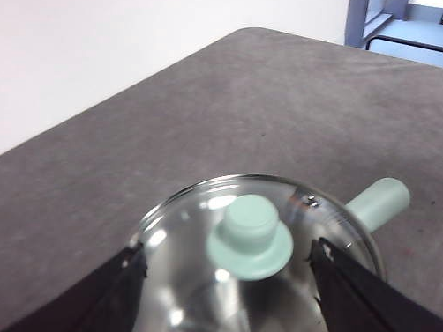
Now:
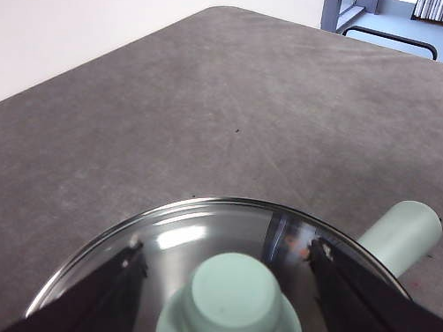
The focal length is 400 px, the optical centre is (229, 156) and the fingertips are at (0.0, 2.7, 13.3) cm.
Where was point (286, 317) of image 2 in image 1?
[282, 229]
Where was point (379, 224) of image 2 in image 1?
[361, 194]
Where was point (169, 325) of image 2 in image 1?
[215, 237]
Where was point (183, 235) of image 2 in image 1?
[222, 200]
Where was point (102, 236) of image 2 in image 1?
[173, 196]
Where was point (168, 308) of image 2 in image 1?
[215, 229]
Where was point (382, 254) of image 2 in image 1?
[360, 214]
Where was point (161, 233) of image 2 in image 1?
[209, 198]
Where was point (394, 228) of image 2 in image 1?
[370, 196]
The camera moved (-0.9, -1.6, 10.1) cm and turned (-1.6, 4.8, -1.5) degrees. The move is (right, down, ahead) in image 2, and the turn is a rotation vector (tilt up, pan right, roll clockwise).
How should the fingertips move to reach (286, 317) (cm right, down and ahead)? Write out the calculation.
Match in image 1: (282, 229)
Lens distortion: small
With the camera's turn undone = (282, 229) rotated by (1.6, -4.8, 1.5) degrees = (246, 218)
Disparity in y = 218 − 317 = -99 px
Pixels from centre = 218 − 156 = 62 px
Depth = (focal length × move down − pixels from centre × move ahead) / disparity = (400 × (-1.6) − 62 × 10.1) / (-99) = (-640 − 626.2) / (-99) = -1266.2 / (-99) = 12.8 cm
Right of the camera = (x − centre x) × depth / focal length = (286 − 229) × 12.8 / 400 = 1.8 cm
Down from the camera = (y − centre y) × depth / focal length = (317 − 156) × 12.8 / 400 = 5.2 cm
Offset = (right, down, depth) − fingertips = (1.8, 5.2, 12.8) − (0.0, 2.7, 13.3) = (1.8, 2.5, -0.5) cm
Would the fingertips close on that exact spot? no
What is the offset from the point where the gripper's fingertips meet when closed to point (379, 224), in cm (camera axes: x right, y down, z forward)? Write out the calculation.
Match in image 1: (361, 194)
Lens distortion: small
With the camera's turn undone = (361, 194) rotated by (1.6, -4.8, 1.5) degrees = (324, 185)
Disparity in x = 324 − 379 = -55 px
Pixels from centre = 324 − 229 = 95 px
Depth = (focal length × move right − pixels from centre × move ahead) / disparity = (400 × (-0.9) − 95 × 10.1) / (-55) = (-360 − 959.5) / (-55) = -1319.5 / (-55) = 24.0 cm
Right of the camera = (x − centre x) × depth / focal length = (379 − 229) × 24.0 / 400 = 9.0 cm
Down from the camera = (y − centre y) × depth / focal length = (224 − 156) × 24.0 / 400 = 4.1 cm
Offset = (right, down, depth) − fingertips = (9.0, 4.1, 24.0) − (0.0, 2.7, 13.3) = (9.0, 1.4, 10.7) cm
Would the fingertips close on that exact spot? no
